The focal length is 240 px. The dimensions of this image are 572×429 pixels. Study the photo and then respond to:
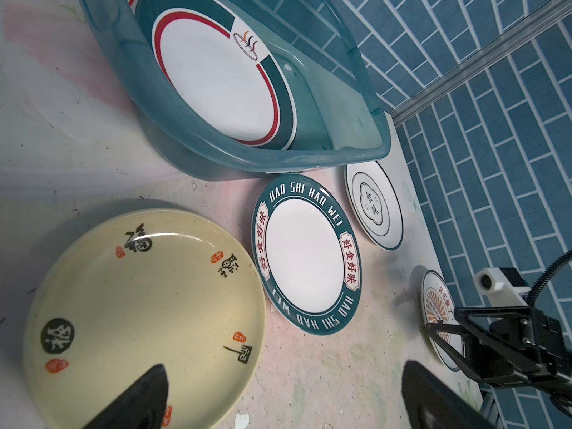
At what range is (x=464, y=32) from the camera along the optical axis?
55.2 cm

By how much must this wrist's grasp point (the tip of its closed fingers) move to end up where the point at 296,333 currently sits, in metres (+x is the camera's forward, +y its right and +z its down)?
(0.162, 0.011, 0.065)

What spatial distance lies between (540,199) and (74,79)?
2.642 feet

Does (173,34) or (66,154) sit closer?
(66,154)

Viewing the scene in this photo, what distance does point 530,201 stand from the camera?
21.45 inches

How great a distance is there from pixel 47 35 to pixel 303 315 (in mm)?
313

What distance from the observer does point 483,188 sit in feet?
2.010

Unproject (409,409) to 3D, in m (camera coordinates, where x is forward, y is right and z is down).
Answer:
(0.087, 0.047, 0.069)

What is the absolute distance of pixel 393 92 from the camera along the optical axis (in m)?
0.685

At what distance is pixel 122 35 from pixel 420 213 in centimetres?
67.1

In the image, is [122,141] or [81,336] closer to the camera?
[81,336]

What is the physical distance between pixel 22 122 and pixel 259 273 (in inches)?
7.73

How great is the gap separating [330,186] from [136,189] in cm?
27.4

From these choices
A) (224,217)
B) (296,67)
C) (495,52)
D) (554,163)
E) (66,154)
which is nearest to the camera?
(66,154)

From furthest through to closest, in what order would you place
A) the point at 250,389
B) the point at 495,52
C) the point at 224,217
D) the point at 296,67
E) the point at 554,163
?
the point at 495,52
the point at 554,163
the point at 296,67
the point at 224,217
the point at 250,389

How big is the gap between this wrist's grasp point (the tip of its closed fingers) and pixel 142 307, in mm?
128

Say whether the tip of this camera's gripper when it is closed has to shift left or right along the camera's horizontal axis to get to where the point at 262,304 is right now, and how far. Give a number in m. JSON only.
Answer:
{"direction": "left", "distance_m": 0.022}

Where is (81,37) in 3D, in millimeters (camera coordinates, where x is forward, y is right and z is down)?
(208, -169, -137)

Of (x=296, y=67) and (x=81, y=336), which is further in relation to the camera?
(x=296, y=67)

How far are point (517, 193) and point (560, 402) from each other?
45.2 cm

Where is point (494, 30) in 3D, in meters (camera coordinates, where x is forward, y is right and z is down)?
(0.565, 0.466, -0.382)

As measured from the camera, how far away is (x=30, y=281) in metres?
0.139

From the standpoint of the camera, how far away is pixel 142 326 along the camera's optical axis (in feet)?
0.540

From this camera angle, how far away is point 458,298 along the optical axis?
0.634 metres

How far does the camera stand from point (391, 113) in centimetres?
76.6

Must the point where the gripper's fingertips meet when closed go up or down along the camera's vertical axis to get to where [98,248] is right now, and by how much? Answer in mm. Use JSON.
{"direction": "up", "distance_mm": 34}

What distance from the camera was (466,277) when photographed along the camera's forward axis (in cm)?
62.6
